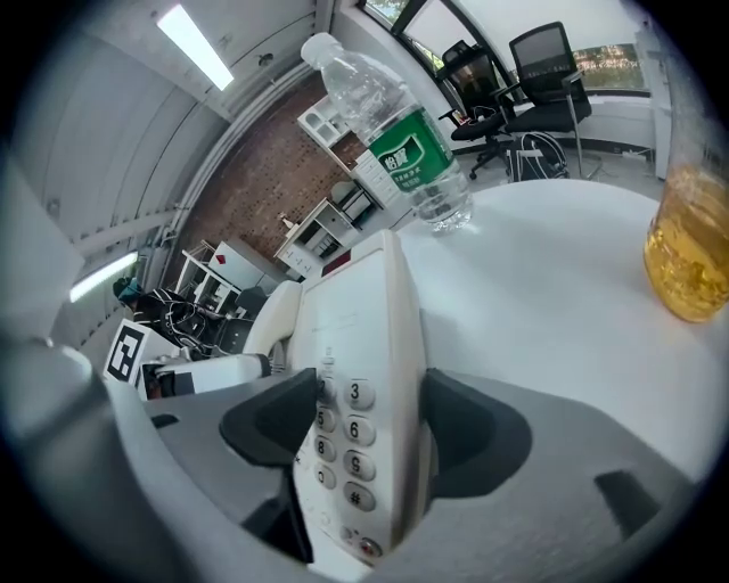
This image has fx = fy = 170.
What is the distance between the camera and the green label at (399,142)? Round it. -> 11 cm
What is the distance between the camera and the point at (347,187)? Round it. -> 266 cm
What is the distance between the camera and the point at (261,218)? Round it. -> 266 cm
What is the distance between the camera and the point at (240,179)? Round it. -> 225 cm
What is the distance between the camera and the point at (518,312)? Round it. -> 9 cm
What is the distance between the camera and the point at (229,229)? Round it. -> 256 cm
